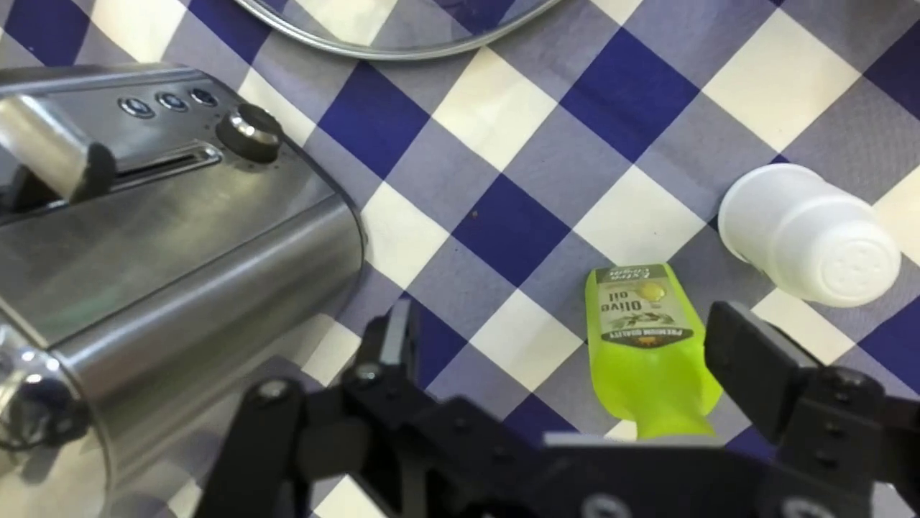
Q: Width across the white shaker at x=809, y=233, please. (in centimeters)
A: 4
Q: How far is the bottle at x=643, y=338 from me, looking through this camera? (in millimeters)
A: 181
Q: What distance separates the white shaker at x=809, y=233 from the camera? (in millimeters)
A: 174
